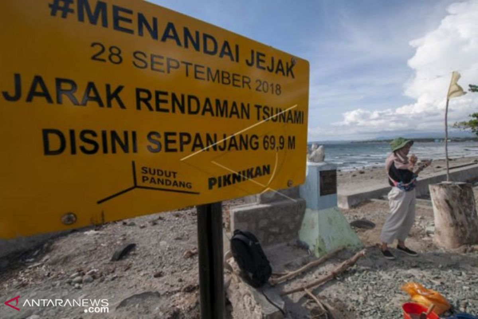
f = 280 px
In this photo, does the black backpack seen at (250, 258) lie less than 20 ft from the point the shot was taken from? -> Yep.
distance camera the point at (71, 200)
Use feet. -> 3.4
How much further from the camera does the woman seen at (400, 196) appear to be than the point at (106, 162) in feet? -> 6.8
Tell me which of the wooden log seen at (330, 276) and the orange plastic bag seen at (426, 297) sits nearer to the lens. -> orange plastic bag
